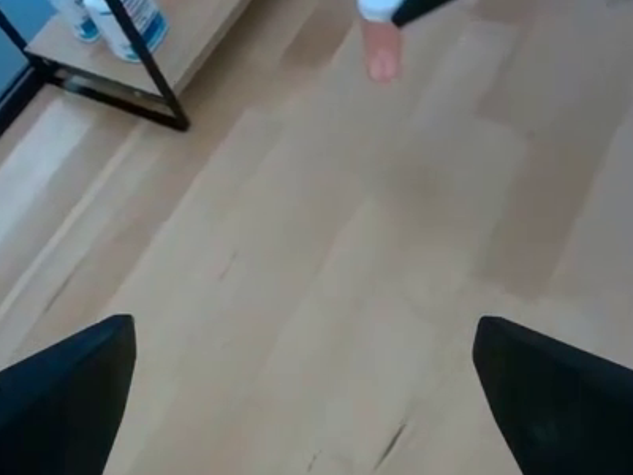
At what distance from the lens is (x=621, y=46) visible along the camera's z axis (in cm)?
43.4

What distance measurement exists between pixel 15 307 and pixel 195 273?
16.5 centimetres

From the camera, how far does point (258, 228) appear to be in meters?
0.408

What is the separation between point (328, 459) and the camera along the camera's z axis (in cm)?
32.0

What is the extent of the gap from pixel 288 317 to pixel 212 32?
26.9 centimetres

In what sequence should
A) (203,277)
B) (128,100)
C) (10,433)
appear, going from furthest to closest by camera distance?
(128,100) → (203,277) → (10,433)

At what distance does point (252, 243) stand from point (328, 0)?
272mm

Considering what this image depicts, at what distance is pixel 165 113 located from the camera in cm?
46.3

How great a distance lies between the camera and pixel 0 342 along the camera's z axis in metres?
0.395

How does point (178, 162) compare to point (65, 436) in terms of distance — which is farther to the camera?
point (178, 162)

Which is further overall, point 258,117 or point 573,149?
point 258,117

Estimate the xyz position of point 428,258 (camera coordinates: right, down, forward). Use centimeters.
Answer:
(7.7, 1.5, 37.4)

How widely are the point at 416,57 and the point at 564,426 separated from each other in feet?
1.400

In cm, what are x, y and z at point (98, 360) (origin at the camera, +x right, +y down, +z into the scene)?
(-3.8, 2.1, 8.5)

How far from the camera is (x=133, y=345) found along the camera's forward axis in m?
0.107

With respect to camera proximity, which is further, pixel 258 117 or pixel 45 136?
pixel 45 136

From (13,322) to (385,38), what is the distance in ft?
1.186

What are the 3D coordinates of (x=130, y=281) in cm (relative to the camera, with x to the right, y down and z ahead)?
(-15.2, 3.5, 40.3)

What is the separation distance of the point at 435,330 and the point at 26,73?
48.9cm

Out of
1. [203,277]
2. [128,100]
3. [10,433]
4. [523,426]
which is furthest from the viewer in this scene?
[128,100]

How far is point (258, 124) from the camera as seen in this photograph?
1.507 feet

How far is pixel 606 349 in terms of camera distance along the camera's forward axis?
0.330m

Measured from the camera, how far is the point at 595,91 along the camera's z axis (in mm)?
419
